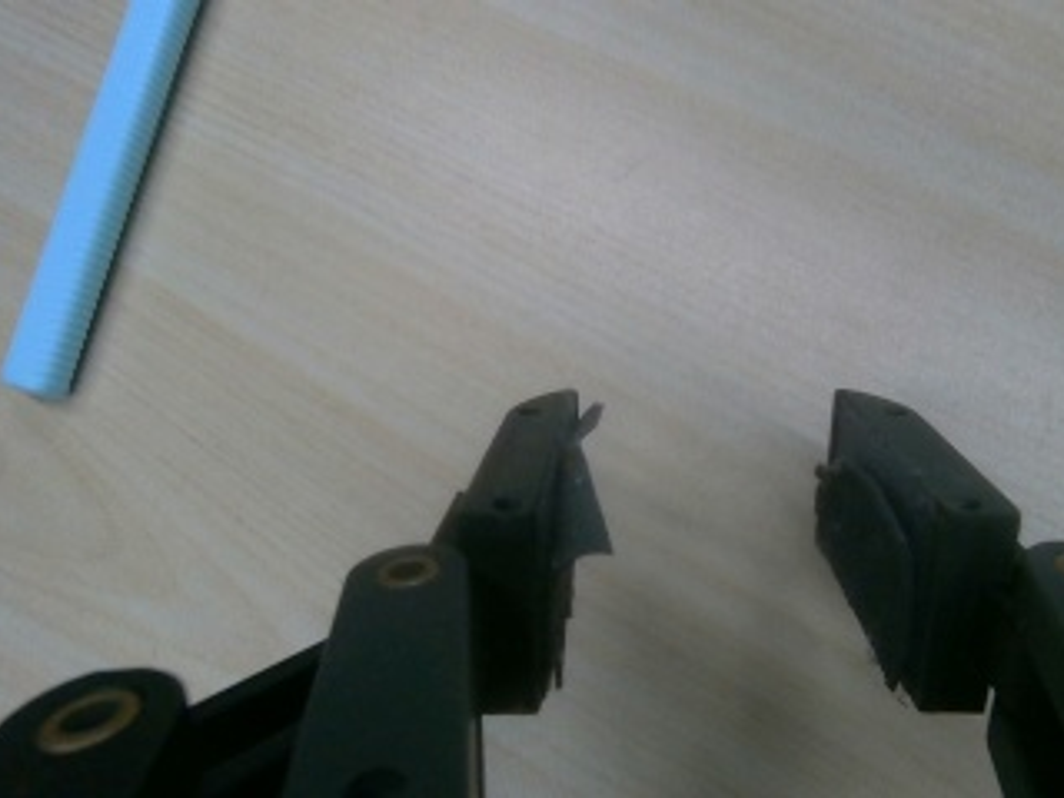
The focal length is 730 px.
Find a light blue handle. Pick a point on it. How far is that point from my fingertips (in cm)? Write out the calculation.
Where the fingertips would meet: pixel (697, 440), depth ≈ 11.2 cm
Light blue handle: pixel (84, 231), depth ≈ 14.5 cm
Forward = object depth - fingertip depth = 14.5 - 11.2 = 3.3 cm
Right of the fingertips ≈ -12.1 cm
Down from the fingertips ≈ -4.0 cm
Straight-line distance = √(forward² + right² + down²) = √(3.3² + (-12.1)² + (-4.0)²) = 13.2 cm
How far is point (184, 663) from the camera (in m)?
0.136
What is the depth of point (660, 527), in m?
0.127
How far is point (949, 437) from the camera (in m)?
0.120
